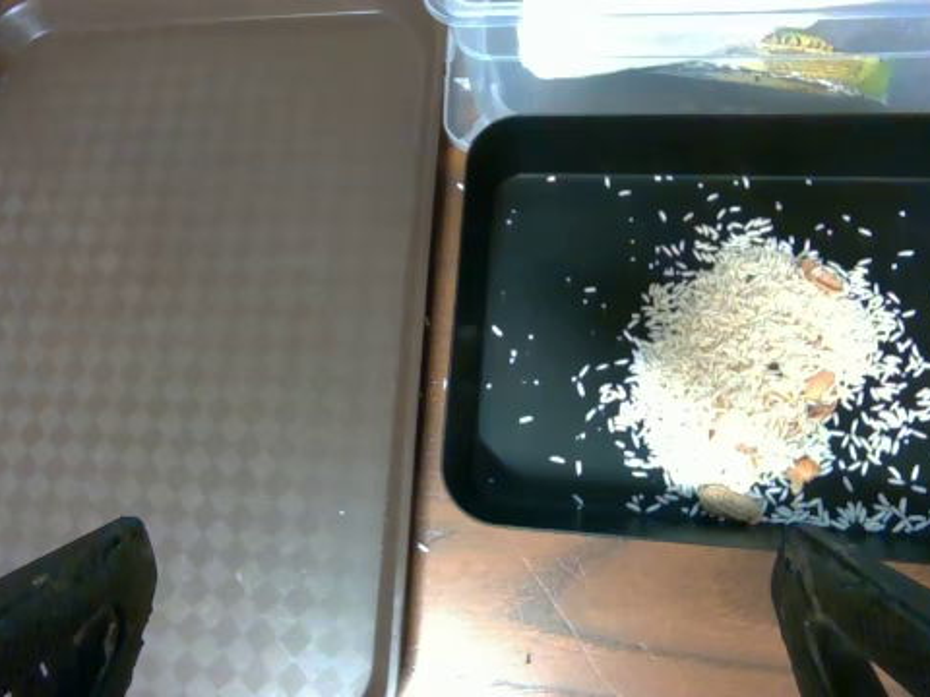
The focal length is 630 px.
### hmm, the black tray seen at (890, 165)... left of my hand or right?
right

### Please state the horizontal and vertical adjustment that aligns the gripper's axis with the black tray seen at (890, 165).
right: 20.6 cm, then up: 2.6 cm

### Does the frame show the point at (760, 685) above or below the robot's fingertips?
below

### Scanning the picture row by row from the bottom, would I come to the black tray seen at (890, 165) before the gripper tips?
no

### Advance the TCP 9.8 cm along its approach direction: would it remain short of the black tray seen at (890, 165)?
yes

